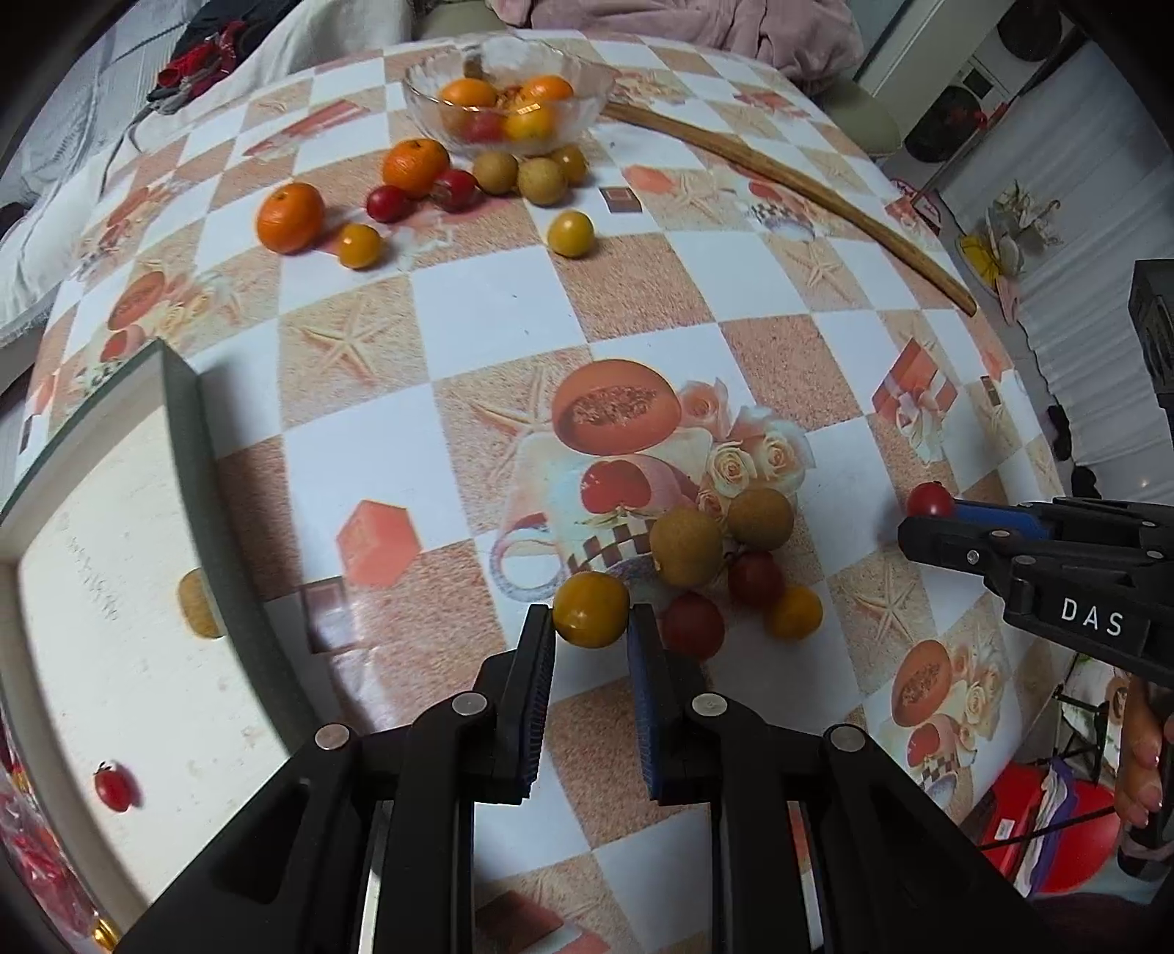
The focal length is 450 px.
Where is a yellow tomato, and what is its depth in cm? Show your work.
Pixel: (591, 610)
Opposite edges: (552, 610), (628, 610)
Size in pixels = 628 - 552 = 76 px
True size ≈ 2.0 cm
Distance = focal length · true size / size in pixels = 450 · 2.0 / 76 = 11.8 cm
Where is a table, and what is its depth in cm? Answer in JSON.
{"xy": [514, 309], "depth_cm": 18.2}
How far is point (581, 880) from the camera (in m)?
0.128
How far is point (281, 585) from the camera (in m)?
0.138
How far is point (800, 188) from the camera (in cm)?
24.6
